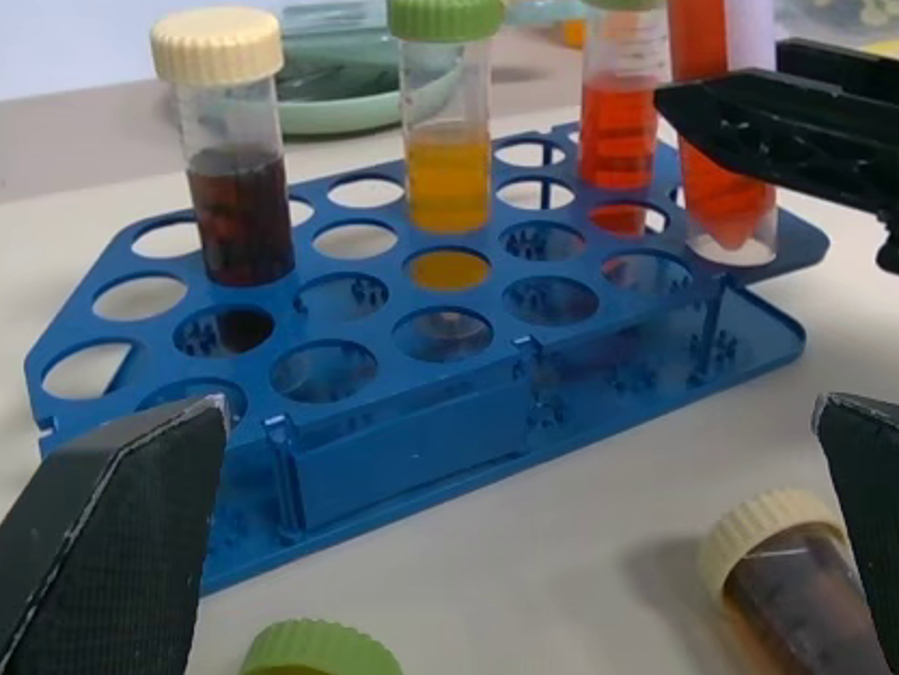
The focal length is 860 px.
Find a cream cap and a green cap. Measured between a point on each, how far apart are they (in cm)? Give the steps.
Cream cap: pixel (231, 44), depth ≈ 21.5 cm
Green cap: pixel (294, 648), depth ≈ 16.5 cm
Offset across the image ≈ 13.7 cm
Depth offset = 21.5 - 16.5 = 5.0 cm
Straight-line distance = sqrt(offset across the image^2 + depth offset^2) = sqrt(13.7^2 + 5.0^2) = 14.6 cm
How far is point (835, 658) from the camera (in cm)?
17.0
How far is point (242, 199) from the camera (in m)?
0.24
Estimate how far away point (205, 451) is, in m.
0.09
